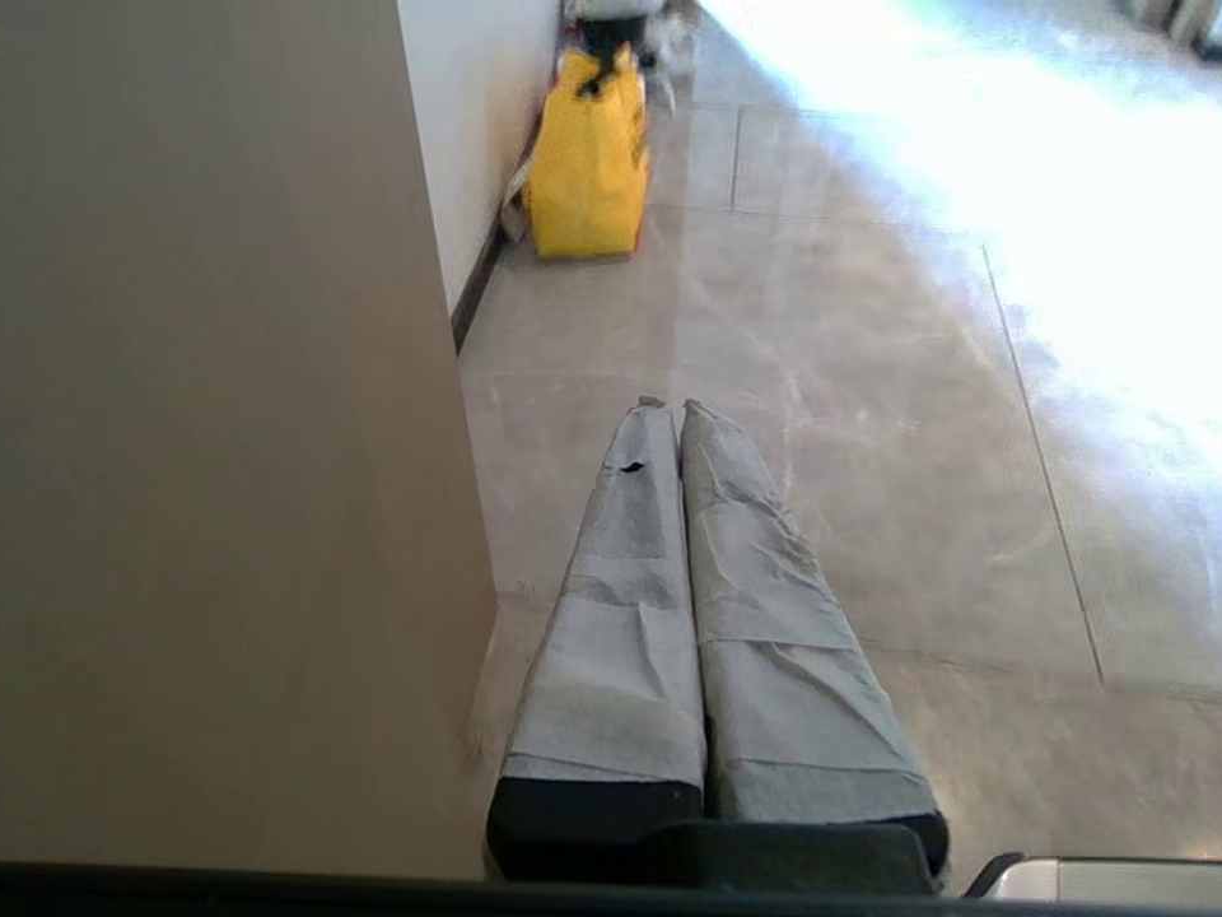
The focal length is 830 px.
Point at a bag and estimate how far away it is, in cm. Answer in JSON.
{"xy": [587, 170], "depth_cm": 119.4}
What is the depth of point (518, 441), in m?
1.053
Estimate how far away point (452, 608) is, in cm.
67.3
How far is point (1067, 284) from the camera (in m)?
1.277
